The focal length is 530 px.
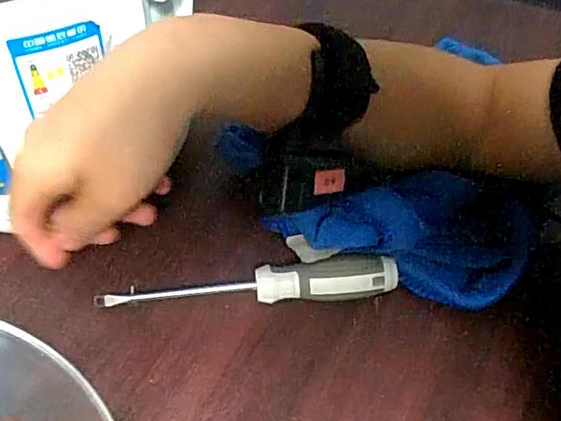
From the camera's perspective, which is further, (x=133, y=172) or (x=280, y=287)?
(x=280, y=287)

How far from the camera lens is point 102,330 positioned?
32.2 cm

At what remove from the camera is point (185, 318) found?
331mm

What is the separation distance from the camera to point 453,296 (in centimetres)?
32.9

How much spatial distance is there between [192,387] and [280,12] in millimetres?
460

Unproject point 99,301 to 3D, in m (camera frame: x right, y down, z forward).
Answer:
(-0.114, 0.057, 0.325)

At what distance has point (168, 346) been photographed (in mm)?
318

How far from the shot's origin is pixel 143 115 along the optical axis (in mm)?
212

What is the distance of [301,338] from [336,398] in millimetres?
41

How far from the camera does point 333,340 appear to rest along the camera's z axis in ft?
1.063

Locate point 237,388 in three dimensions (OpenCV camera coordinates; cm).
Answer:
(-2.5, 10.2, 30.1)

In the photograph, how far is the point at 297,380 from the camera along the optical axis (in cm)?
30.7

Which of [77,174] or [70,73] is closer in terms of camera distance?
[77,174]

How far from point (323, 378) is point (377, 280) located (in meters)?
0.067

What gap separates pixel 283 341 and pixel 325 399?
4.2cm

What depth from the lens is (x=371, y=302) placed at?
0.337 meters

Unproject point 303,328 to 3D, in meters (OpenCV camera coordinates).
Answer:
(0.014, 0.073, 0.327)

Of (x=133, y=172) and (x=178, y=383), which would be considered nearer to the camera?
(x=133, y=172)

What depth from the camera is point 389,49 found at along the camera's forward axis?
0.314 metres

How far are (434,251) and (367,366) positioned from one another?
0.086 m

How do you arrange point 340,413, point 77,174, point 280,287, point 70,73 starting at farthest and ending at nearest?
point 280,287
point 340,413
point 70,73
point 77,174

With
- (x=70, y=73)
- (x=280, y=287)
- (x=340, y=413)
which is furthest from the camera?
(x=280, y=287)

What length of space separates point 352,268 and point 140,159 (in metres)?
0.158
